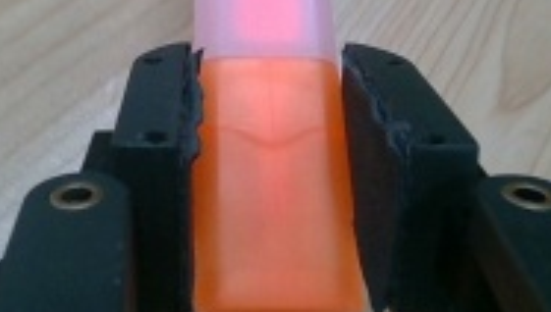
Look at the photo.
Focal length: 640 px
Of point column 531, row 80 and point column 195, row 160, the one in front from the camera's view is point column 195, row 160.
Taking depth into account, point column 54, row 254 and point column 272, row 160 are 3.4 cm apart.
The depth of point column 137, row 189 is 7.6 cm.
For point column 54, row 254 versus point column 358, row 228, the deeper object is point column 358, row 228.
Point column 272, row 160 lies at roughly 8.7 cm from the camera.
